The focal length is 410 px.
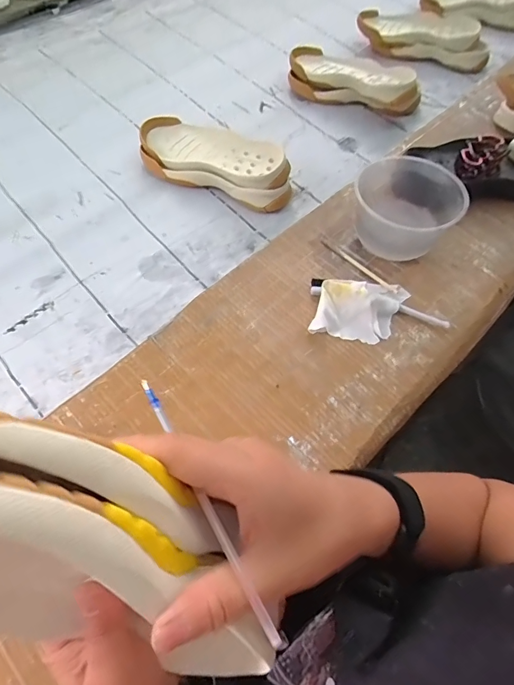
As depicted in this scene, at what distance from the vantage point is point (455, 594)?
241 millimetres

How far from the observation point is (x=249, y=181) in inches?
25.01

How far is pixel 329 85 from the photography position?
79.3 cm

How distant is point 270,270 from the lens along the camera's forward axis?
53.8cm

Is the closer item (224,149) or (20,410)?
(20,410)

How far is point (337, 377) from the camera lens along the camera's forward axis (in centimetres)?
46.1

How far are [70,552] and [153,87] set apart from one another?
36.15 inches

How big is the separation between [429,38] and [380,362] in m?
0.852

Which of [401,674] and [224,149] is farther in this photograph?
[224,149]

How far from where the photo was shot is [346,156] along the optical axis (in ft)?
2.412

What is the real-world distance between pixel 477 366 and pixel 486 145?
2.547 feet

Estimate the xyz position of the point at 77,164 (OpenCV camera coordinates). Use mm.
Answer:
(-293, -291, 677)

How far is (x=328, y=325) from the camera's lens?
489 millimetres

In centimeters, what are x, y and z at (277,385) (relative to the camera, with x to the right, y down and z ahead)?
(2.2, 4.7, 45.6)

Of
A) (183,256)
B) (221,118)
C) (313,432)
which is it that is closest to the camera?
(313,432)

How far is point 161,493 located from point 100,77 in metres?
0.937

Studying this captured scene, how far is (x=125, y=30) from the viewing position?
0.934 metres

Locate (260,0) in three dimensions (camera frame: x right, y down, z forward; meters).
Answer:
(0.009, -0.872, 1.053)

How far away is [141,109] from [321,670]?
88.8 centimetres

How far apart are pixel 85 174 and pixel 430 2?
977mm

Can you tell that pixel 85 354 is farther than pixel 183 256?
No

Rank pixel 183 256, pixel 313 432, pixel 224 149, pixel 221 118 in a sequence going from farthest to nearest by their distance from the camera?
1. pixel 221 118
2. pixel 224 149
3. pixel 183 256
4. pixel 313 432

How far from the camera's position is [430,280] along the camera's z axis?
0.534 metres
